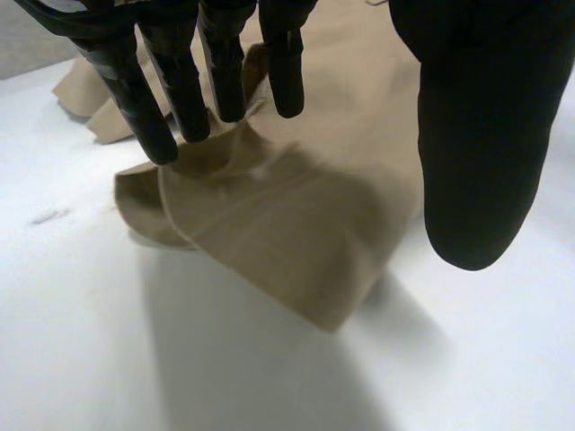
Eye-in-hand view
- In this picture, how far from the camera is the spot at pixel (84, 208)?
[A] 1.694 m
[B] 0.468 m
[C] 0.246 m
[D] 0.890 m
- C
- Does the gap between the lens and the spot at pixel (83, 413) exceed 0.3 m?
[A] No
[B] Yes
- A
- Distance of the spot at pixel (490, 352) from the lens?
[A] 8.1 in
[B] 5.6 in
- B
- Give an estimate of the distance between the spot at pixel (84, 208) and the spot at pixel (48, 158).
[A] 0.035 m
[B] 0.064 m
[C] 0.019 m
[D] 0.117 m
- D
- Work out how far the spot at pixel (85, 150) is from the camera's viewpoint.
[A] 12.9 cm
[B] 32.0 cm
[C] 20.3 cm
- B
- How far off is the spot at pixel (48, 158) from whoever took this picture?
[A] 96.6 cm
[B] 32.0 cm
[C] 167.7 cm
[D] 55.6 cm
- B
